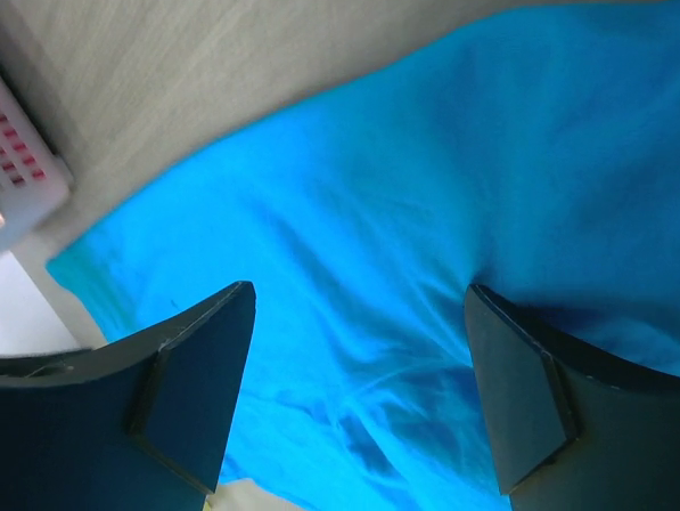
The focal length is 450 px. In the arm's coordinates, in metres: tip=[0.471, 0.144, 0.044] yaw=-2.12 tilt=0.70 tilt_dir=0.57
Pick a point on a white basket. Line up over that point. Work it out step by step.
White basket: at (34, 180)
Going straight down, the gripper lands at: (392, 262)
Offset right in the picture: about -0.277 m
Offset up in the picture: about -0.039 m, after correcting for the viewing angle (in raw pixels, the point is above the landing spot)
Picture right, in the arm's axes = (cos(yaw), sin(yaw)) = (cos(-2.12), sin(-2.12)) = (-0.522, -0.853)
Picture up, in the arm's axes = (-sin(yaw), cos(yaw)) = (0.853, -0.522)
Move = offset right * picture right + offset up * picture up = -0.277 * (-0.522, -0.853) + (-0.039) * (0.853, -0.522) = (0.111, 0.257) m
Goal = tip + move = (0.471, 0.144) + (0.111, 0.257) = (0.582, 0.401) m
Length of the move = sqrt(0.111^2 + 0.257^2) = 0.280 m
Already lined up (within 0.02 m)? 0.280 >= 0.02, so no
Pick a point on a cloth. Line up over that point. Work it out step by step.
Cloth: at (538, 157)
Going straight down, the gripper lands at: (392, 262)
Offset right in the picture: about 0.043 m
Offset up in the picture: about 0.053 m
Picture right, in the arm's axes = (cos(yaw), sin(yaw)) = (cos(-2.12), sin(-2.12)) = (-0.522, -0.853)
Picture up, in the arm's axes = (-sin(yaw), cos(yaw)) = (0.853, -0.522)
Move = offset right * picture right + offset up * picture up = 0.043 * (-0.522, -0.853) + 0.053 * (0.853, -0.522) = (0.023, -0.064) m
Goal = tip + move = (0.471, 0.144) + (0.023, -0.064) = (0.494, 0.080) m
Length of the move = sqrt(0.023^2 + (-0.064)^2) = 0.068 m
Already lined up (within 0.02 m)? 0.068 >= 0.02, so no
